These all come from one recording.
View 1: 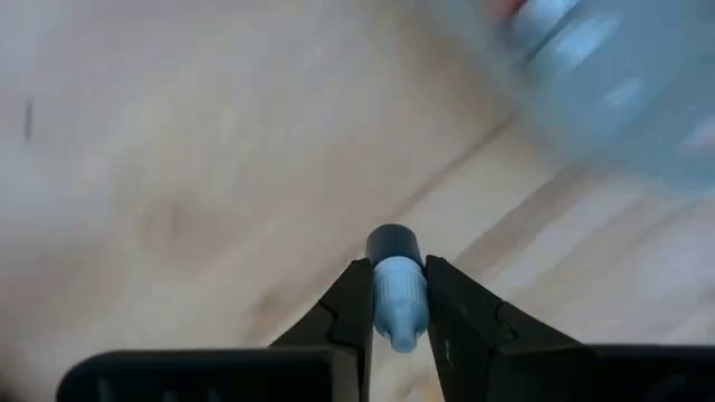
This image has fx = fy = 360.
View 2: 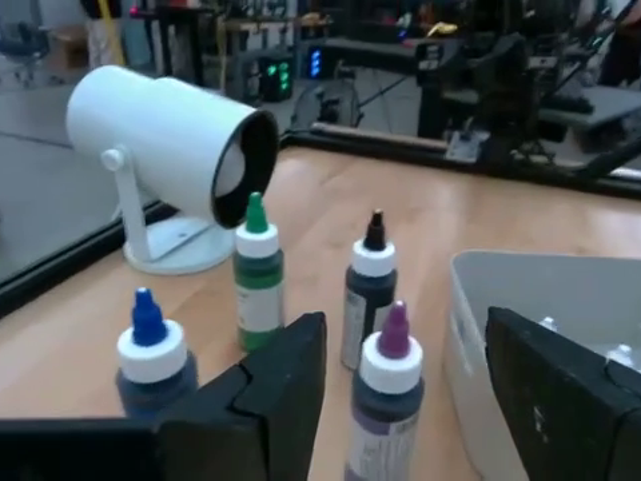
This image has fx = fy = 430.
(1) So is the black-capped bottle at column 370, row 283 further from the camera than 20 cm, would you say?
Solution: Yep
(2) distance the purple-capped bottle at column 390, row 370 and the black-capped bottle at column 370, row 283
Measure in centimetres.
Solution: 9.8 cm or so.
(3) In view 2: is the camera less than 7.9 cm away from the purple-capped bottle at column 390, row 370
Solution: Nope
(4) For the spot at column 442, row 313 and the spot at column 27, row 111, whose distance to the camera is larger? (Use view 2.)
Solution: The spot at column 27, row 111 lies farther out.
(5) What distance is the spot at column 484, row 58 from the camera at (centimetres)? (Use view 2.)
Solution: It's about 48.6 cm away.
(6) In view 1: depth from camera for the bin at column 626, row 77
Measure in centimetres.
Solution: Somewhere near 21.0 cm.
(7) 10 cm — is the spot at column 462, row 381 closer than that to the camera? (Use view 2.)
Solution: Nope
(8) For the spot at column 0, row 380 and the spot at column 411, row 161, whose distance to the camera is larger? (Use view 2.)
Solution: The spot at column 411, row 161 is further away.
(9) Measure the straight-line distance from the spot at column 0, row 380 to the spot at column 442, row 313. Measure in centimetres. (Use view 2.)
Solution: Close to 32.4 cm.
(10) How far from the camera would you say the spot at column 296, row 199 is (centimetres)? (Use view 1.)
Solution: I'd estimate 20.5 cm.
